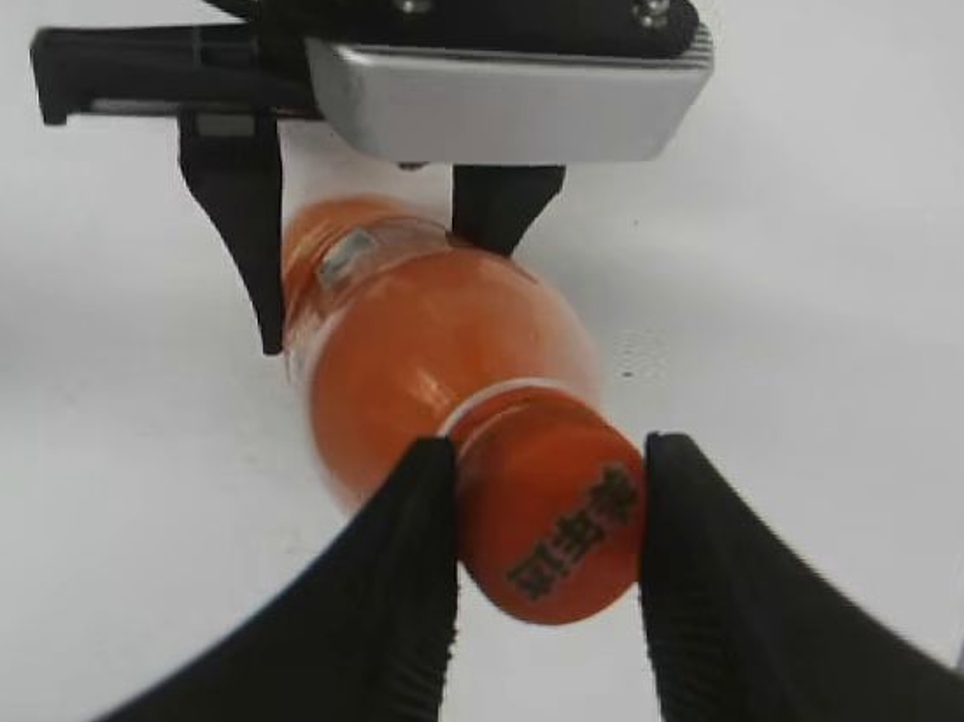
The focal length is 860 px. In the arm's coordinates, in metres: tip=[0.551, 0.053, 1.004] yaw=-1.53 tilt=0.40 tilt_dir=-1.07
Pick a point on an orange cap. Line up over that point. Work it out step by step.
Orange cap: pixel (559, 524)
Spot straight below the gripper: (552, 505)
Gap right in the picture ≈ -0.001 m
Gap up in the picture ≈ 0.001 m
Picture right, in the arm's axes = (cos(yaw), sin(yaw)) = (cos(-1.53), sin(-1.53)) = (0.041, -0.999)
Picture up, in the arm's axes = (-sin(yaw), cos(yaw)) = (0.999, 0.041)
Move = gap right * picture right + gap up * picture up = -0.001 * (0.041, -0.999) + 0.001 * (0.999, 0.041) = (0.001, 0.001) m
Goal = tip + move = (0.551, 0.053) + (0.001, 0.001) = (0.552, 0.054) m
Length of the move = sqrt(0.001^2 + 0.001^2) = 0.001 m
Lined up to begin with (within 0.02 m)? 0.001 < 0.02, so yes
